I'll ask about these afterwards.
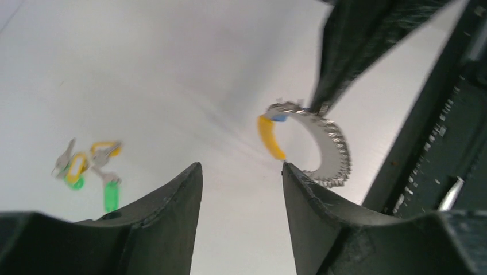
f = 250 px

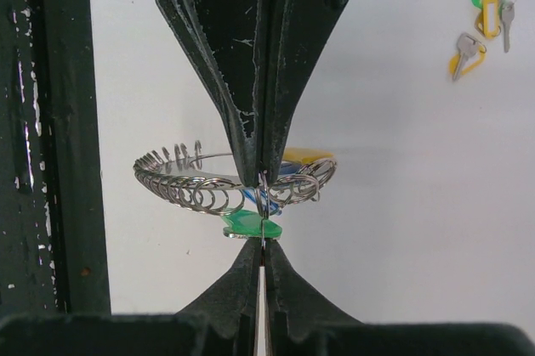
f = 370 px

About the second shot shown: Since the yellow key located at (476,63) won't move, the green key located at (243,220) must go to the right in the image to meet it.
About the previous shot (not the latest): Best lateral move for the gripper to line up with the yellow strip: right.
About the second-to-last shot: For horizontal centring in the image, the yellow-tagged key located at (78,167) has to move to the right.
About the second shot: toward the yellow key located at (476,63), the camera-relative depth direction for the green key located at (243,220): farther
